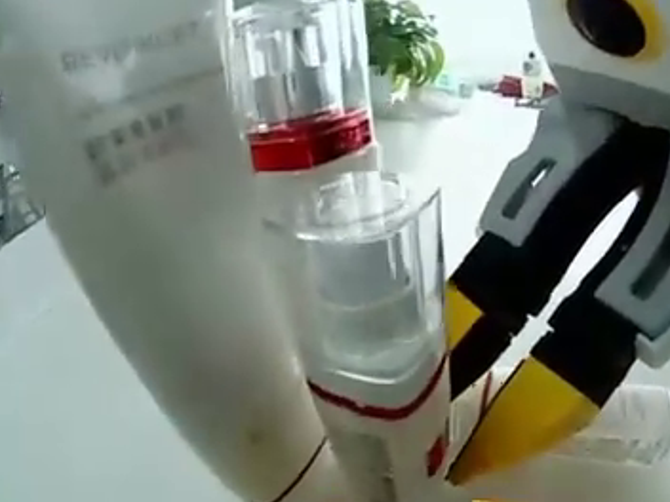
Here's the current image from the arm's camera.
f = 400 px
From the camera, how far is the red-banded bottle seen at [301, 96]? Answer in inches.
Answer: That's 4.3 inches.
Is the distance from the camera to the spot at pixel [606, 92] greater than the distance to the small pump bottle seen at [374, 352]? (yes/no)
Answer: Yes.
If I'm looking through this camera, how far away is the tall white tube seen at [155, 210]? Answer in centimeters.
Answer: Somewhere near 7.1 centimeters.
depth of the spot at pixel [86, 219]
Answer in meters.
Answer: That's 0.062 meters.
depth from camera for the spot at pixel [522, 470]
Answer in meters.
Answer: Estimated at 0.129 meters.
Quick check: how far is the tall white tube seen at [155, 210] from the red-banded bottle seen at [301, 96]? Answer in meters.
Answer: I get 0.057 meters.
